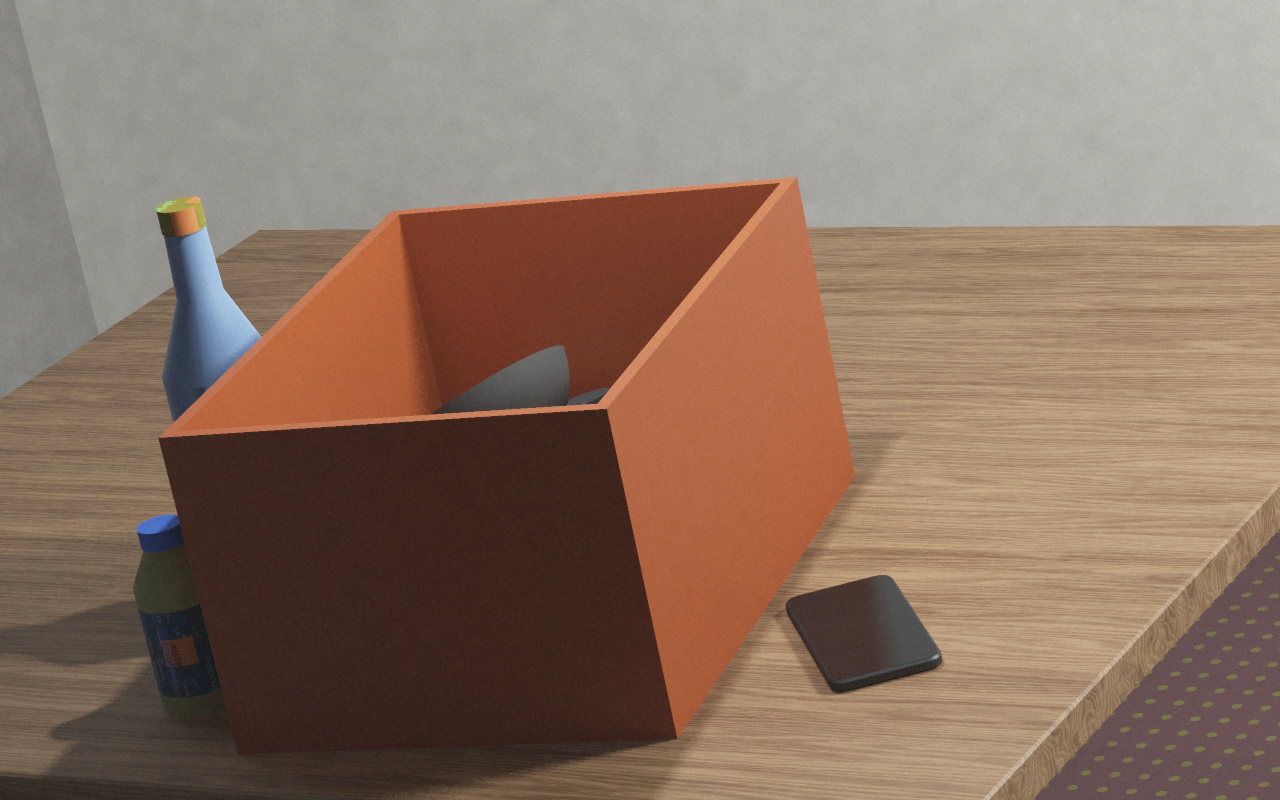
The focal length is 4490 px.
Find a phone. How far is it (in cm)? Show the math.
Location: (863, 633)
Edges: (807, 647), (918, 618)
Span in pixels = sqrt((918 - 807)**2 + (647 - 618)**2) = 115 px
True span ~ 7.3 cm
Distance = focal length * true span / span in pixels = 4490 * 7.3 / 115 = 285.0 cm
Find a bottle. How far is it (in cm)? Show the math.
Location: (175, 622)
Edges: (147, 520), (196, 716)
Span in pixels = sqrt((196 - 147)**2 + (716 - 520)**2) = 202 px
True span ~ 13.3 cm
Distance = focal length * true span / span in pixels = 4490 * 13.3 / 202 = 295.6 cm
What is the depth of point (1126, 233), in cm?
345.6
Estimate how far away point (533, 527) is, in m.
2.73
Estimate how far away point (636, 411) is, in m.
2.72
